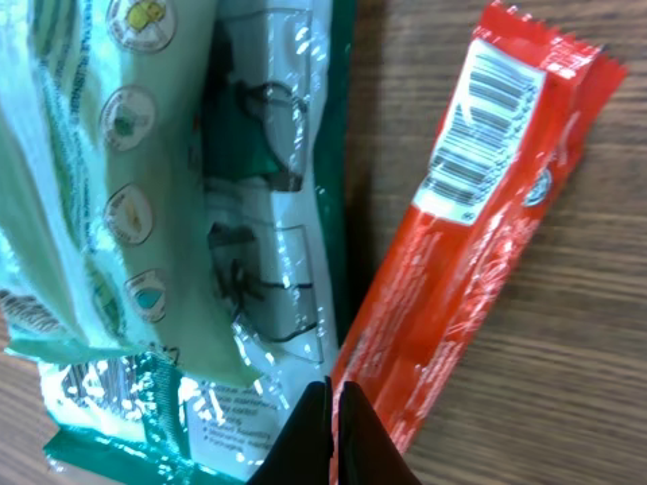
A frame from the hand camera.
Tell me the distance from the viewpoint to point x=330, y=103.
Approx. 9.8 centimetres
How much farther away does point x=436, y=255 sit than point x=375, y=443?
Approx. 2.6 centimetres
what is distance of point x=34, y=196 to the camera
Approx. 9.1 centimetres
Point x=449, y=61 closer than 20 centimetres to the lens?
Yes
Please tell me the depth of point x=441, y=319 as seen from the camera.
Approx. 9.7 centimetres
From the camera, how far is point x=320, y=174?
Approx. 10.3 centimetres
